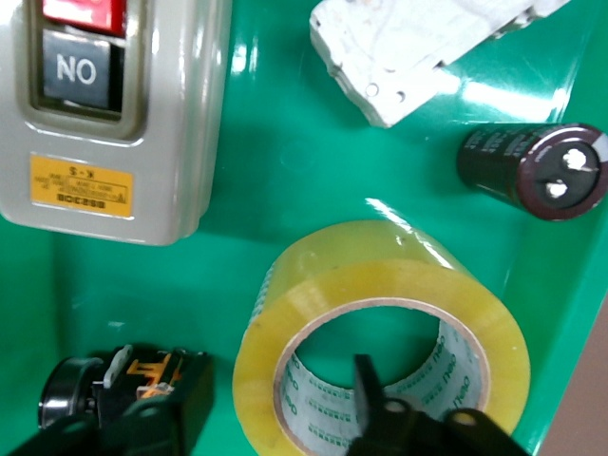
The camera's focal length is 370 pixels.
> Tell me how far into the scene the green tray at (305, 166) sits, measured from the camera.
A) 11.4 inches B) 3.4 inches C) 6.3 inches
C
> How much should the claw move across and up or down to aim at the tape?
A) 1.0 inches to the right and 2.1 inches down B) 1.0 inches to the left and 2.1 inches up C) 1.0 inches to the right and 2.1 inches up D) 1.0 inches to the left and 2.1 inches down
C
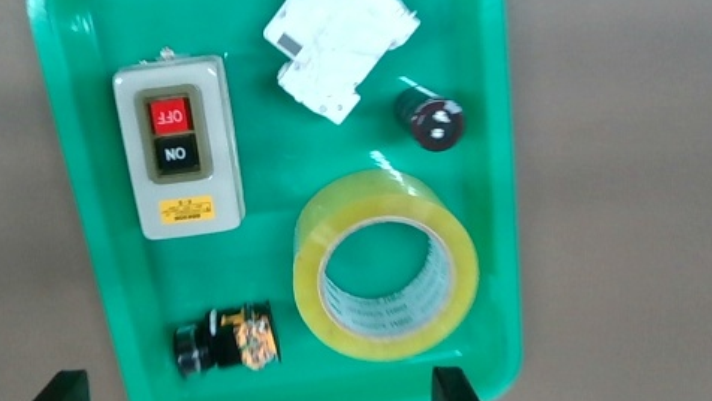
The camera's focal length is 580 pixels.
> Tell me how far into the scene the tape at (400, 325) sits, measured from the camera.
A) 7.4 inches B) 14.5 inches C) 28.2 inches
B
